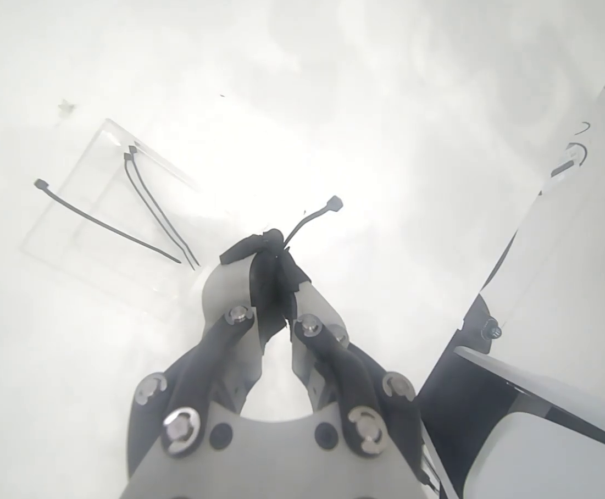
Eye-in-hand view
How far does the camera sit from the spot at [483, 126]?

27.5 cm

Given the spot at [202, 353] and the white tabletop at [392, 83], return the one closer to the camera.

The spot at [202, 353]

Give the depth of the spot at [134, 209] relative to the camera.

18.0 cm

what is distance between the white tabletop at [392, 83] and the spot at [217, 56]

15.3 cm

